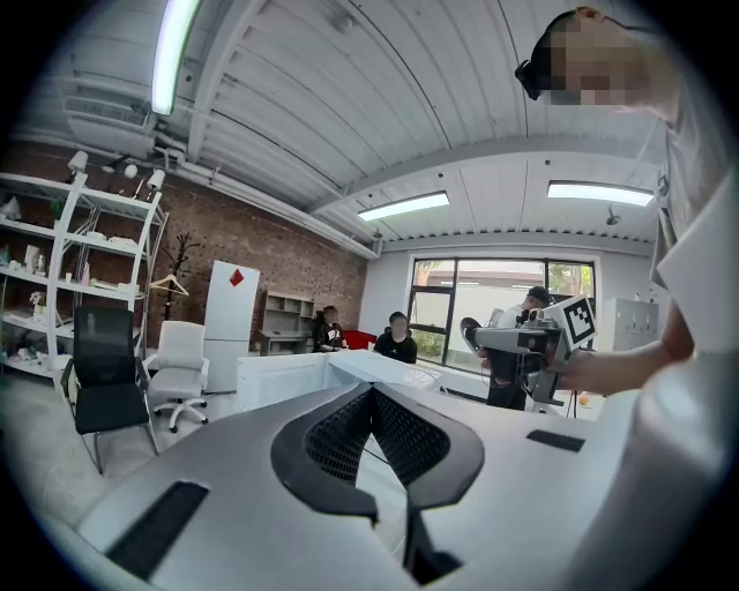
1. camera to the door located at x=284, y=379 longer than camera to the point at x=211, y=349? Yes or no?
no
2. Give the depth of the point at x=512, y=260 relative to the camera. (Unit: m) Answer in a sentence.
Seen from the camera, the point at x=512, y=260 lies at a depth of 2.70 m.
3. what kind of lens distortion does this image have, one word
Fisheye
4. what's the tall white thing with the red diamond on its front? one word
Refrigerator
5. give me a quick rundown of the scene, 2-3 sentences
It's a wide fisheye view from a gripper inside a room with a brick wall, a corrugated ceiling and strip lights. Shelves, chairs and a tall white appliance are on the left, and a few people are near a window at the back. A person with a pixelated face stands close on the right, next to a device with a black and white square marker.
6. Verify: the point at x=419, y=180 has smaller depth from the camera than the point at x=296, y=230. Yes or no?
yes
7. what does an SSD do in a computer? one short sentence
It stores data on flash memory and keeps it when the power is off.
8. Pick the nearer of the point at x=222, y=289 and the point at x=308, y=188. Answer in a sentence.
Looking at the point at x=222, y=289 and the point at x=308, y=188, what sits nearer the lens is the point at x=222, y=289.
